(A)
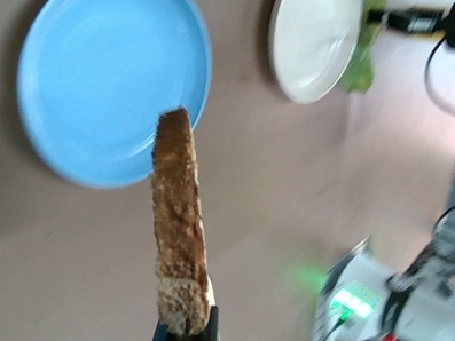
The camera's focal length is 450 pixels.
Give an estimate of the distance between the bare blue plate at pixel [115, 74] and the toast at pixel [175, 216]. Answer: Around 31.4cm, point to point.
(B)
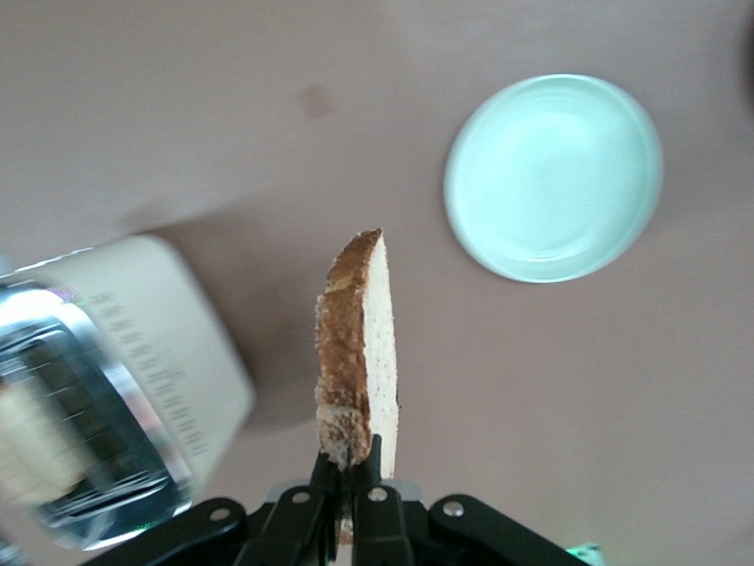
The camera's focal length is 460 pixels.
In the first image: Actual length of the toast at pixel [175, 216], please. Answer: It comes to about 7.5cm.
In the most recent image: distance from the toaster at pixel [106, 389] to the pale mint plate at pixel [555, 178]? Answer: ~44.9cm
